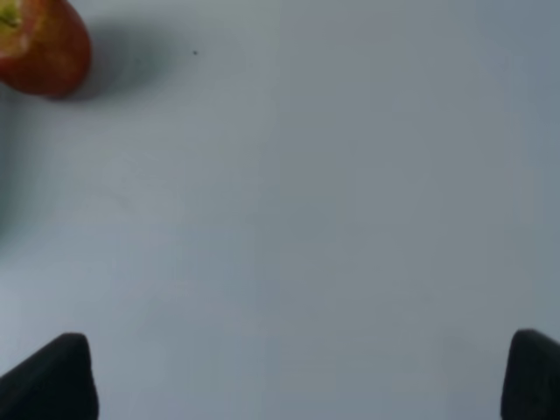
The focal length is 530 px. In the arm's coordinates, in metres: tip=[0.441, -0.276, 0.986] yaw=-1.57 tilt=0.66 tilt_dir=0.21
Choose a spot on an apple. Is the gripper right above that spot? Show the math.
Apple: at (40, 49)
Spot straight below the gripper: (330, 344)
Error right in the picture ≈ -0.200 m
Error up in the picture ≈ 0.204 m
Picture right, in the arm's axes = (cos(yaw), sin(yaw)) = (cos(-1.57), sin(-1.57)) = (0.001, -1.000)
Picture up, in the arm's axes = (-sin(yaw), cos(yaw)) = (1.000, 0.001)
Move = error right × picture right + error up × picture up = -0.200 × (0.001, -1.000) + 0.204 × (1.000, 0.001) = (0.204, 0.200) m
Target = tip + move = (0.441, -0.276) + (0.204, 0.200) = (0.645, -0.076) m
Length of the move = √(0.204² + 0.200²) = 0.286 m
Lined up (within 0.02 m)? 0.286 ≥ 0.02, so no
